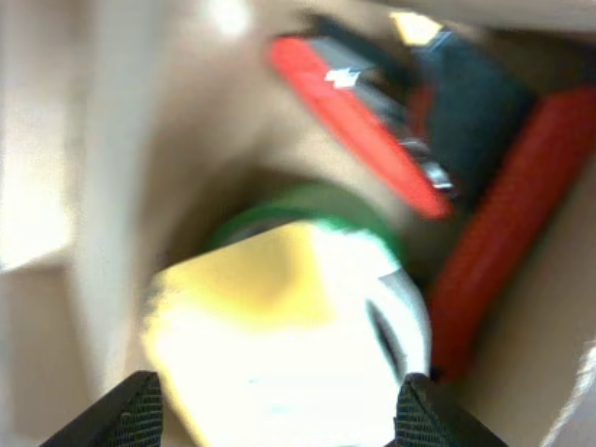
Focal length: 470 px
**Question:** Would a move to the left bring the gripper in line with the green tape roll at (318,201)? Reply YES or NO.
**Answer:** NO

